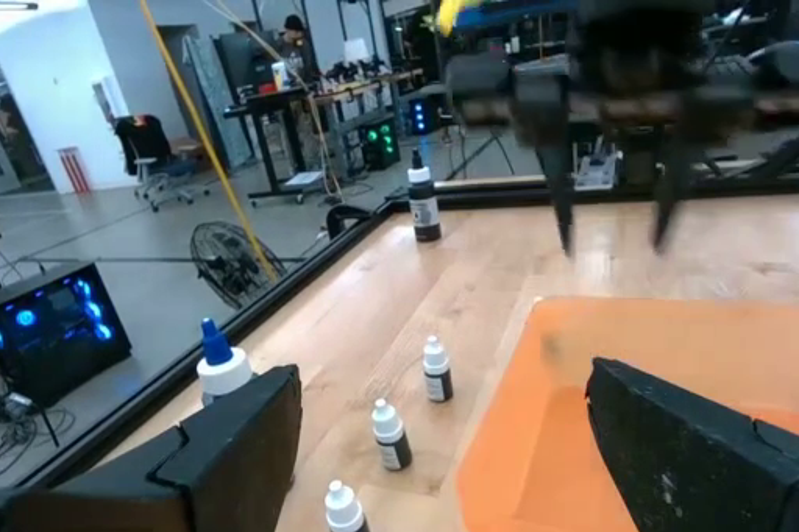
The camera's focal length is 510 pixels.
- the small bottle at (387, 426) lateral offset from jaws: Left by 1.5 cm
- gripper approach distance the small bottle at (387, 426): 15.6 cm
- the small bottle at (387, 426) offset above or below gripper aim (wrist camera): Down by 12.5 cm
